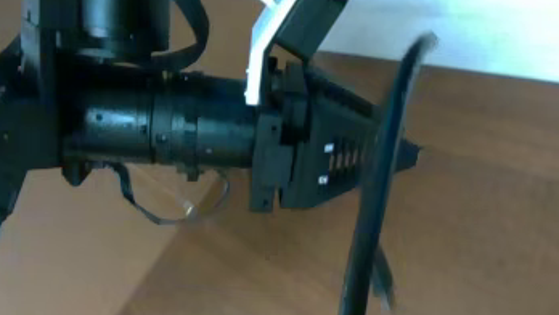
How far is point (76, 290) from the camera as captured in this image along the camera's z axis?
95.9cm

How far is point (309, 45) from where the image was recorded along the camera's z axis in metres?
0.29

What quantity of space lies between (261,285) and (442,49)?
0.48 m

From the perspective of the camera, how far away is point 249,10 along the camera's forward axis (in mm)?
1081

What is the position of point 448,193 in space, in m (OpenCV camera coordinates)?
(0.239, 0.051, 0.709)

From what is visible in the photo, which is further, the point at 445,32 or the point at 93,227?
the point at 93,227

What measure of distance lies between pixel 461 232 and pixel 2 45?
0.73m

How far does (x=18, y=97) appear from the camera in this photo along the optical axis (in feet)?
0.87

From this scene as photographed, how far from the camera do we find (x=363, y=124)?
0.986 ft

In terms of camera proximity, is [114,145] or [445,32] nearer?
[114,145]

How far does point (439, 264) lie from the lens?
657 millimetres

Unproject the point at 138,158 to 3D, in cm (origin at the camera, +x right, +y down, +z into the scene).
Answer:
(-7.6, 0.0, 30.2)

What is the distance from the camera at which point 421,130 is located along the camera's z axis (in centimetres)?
80.4

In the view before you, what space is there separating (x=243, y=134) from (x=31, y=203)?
2.302 ft

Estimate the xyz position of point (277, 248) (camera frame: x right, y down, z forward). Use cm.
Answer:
(-0.1, 14.7, 85.5)

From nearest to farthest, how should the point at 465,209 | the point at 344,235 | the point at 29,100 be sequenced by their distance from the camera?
the point at 29,100 → the point at 465,209 → the point at 344,235

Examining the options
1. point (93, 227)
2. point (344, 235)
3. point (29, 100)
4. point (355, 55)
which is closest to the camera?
point (29, 100)

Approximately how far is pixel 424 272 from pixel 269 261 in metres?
0.28

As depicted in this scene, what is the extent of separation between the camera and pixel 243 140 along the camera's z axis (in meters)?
0.30

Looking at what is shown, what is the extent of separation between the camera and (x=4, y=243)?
87.4 cm

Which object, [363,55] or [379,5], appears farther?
[363,55]

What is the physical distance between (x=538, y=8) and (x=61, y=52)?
568mm

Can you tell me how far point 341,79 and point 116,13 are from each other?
0.77 metres
